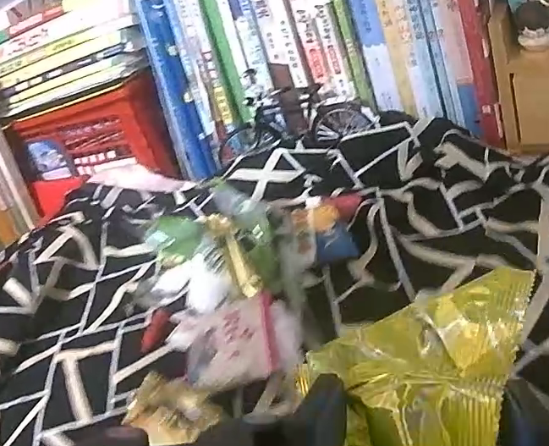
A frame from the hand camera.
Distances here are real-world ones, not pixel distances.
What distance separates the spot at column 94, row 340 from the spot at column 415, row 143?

around 0.339 m

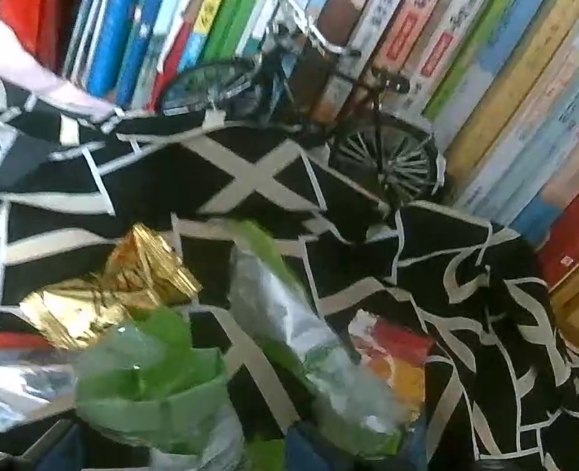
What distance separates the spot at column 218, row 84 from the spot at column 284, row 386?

around 0.168 m

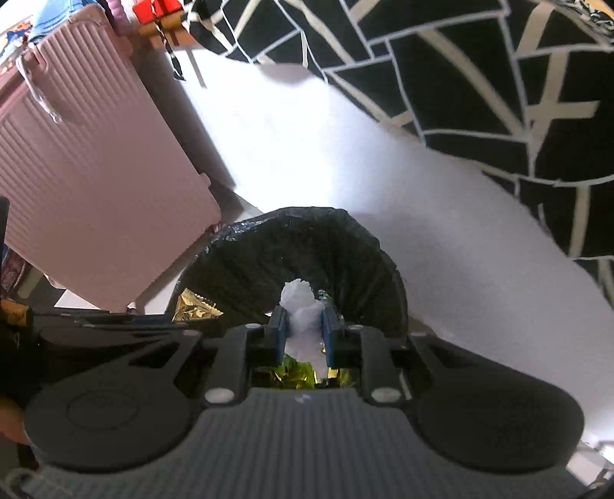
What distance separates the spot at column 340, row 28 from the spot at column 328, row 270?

around 0.306 m

